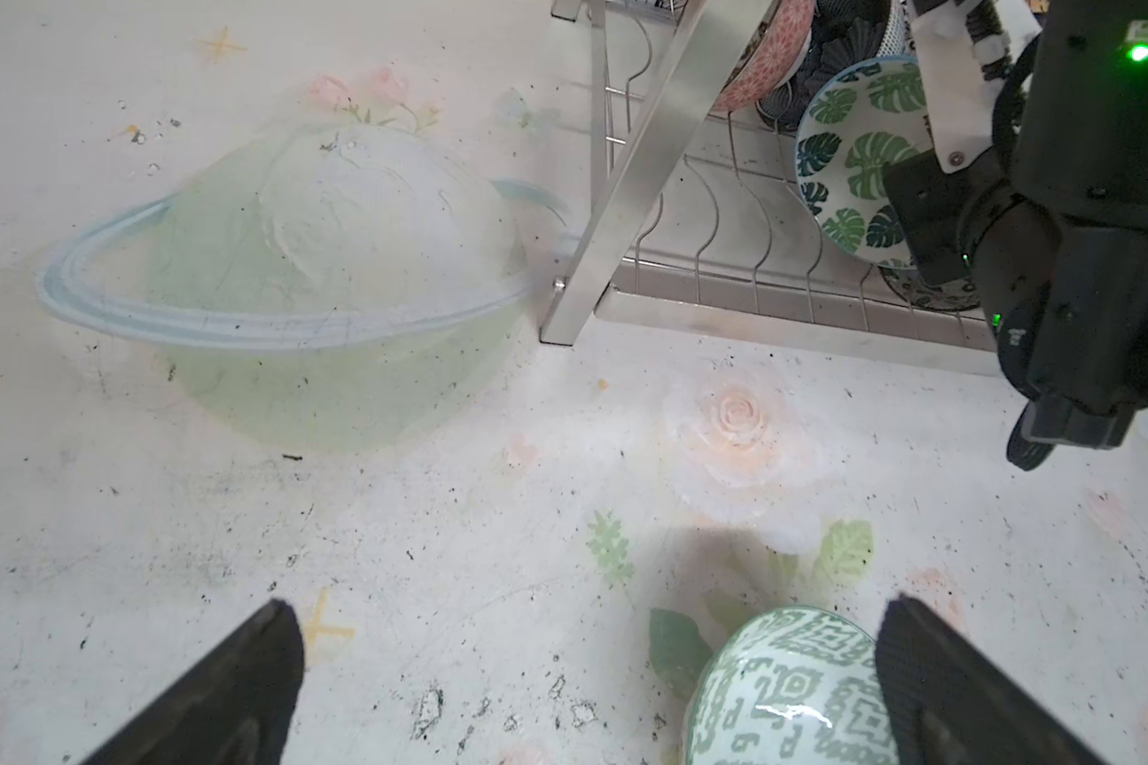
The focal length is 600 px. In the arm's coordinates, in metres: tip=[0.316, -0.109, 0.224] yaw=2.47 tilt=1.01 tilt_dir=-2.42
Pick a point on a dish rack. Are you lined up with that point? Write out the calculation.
Dish rack: at (707, 253)
Spot straight below the gripper: (458, 660)
Gap right in the picture ≈ 0.122 m
Gap up in the picture ≈ 0.197 m
Picture right, in the arm's axes = (cos(yaw), sin(yaw)) = (cos(2.47), sin(2.47)) = (-0.783, 0.622)
Picture up, in the arm's axes = (-sin(yaw), cos(yaw)) = (-0.622, -0.783)
Move = gap right * picture right + gap up * picture up = 0.122 * (-0.783, 0.622) + 0.197 * (-0.622, -0.783) = (-0.218, -0.078) m
Target = tip + move = (0.316, -0.109) + (-0.218, -0.078) = (0.098, -0.187) m
Distance to move = sqrt((-0.218)^2 + (-0.078)^2) = 0.232 m
Lined up (within 0.02 m)? 0.232 >= 0.02, so no
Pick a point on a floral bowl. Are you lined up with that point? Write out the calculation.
Floral bowl: at (790, 763)
Spot straight below the gripper: (458, 660)
Gap right in the picture ≈ 0.159 m
Gap up in the picture ≈ -0.041 m
Picture right, in the arm's axes = (cos(yaw), sin(yaw)) = (cos(2.47), sin(2.47)) = (-0.783, 0.622)
Picture up, in the arm's axes = (-sin(yaw), cos(yaw)) = (-0.622, -0.783)
Move = gap right * picture right + gap up * picture up = 0.159 * (-0.783, 0.622) + (-0.041) * (-0.622, -0.783) = (-0.099, 0.131) m
Target = tip + move = (0.316, -0.109) + (-0.099, 0.131) = (0.217, 0.022) m
Distance to move = sqrt((-0.099)^2 + 0.131^2) = 0.164 m
Lined up (within 0.02 m)? 0.164 >= 0.02, so no
